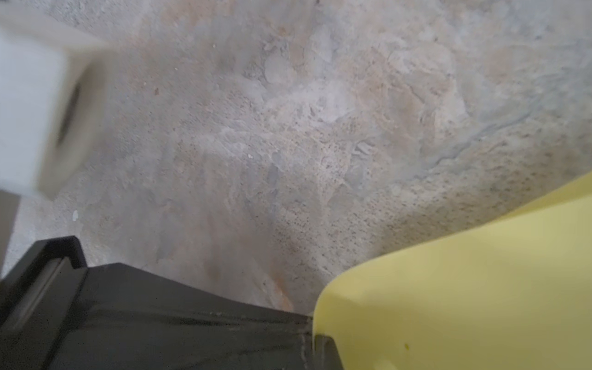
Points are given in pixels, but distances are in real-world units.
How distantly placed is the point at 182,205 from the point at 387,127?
0.374 feet

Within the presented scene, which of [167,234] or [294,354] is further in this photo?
[167,234]

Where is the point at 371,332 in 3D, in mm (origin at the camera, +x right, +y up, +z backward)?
(27, -49, -112)

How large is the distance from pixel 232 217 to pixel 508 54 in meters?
0.122

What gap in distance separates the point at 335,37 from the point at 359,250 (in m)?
0.076

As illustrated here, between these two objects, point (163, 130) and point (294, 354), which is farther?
point (163, 130)

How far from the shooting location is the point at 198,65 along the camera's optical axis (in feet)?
0.516

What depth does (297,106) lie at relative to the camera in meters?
0.127

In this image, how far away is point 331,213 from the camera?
0.121 m

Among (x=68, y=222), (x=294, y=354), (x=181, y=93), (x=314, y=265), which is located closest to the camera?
(x=294, y=354)

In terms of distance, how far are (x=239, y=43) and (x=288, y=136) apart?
0.050m

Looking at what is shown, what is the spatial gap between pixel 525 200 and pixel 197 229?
0.140m

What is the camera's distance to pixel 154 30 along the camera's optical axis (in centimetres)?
17.6

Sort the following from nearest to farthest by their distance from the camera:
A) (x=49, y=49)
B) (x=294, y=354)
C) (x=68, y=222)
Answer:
(x=49, y=49), (x=294, y=354), (x=68, y=222)

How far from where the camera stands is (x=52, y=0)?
0.240 m

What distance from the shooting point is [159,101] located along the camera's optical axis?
17.5 centimetres

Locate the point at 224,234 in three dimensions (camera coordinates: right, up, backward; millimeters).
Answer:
(-34, -22, -152)

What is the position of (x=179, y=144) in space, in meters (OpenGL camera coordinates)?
(-0.062, 0.020, -0.167)

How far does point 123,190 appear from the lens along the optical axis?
0.644ft

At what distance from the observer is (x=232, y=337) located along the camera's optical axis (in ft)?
0.322

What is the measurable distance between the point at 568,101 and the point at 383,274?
2.84 inches

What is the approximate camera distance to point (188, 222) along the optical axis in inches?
6.52

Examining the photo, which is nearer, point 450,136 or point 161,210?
point 450,136
